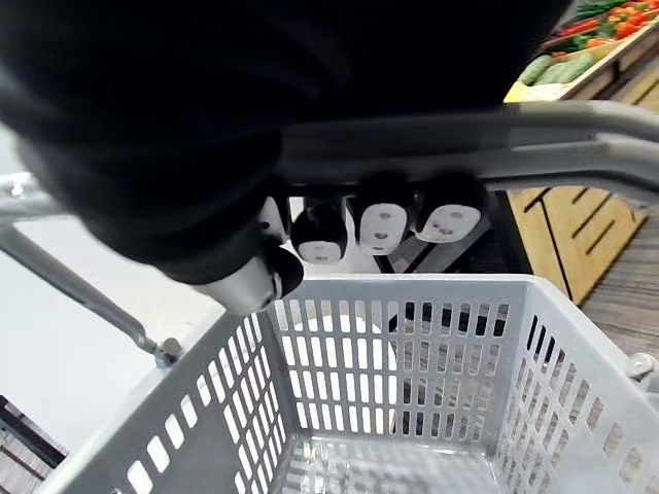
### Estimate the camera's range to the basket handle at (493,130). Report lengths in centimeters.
6.5 centimeters

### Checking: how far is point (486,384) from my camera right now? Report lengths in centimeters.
28.1 centimeters

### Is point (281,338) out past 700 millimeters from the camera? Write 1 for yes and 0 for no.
0

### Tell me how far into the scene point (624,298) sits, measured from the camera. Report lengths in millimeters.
1059 millimeters

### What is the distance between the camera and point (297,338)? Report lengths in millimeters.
313 millimeters

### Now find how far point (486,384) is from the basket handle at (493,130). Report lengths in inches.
11.0 inches

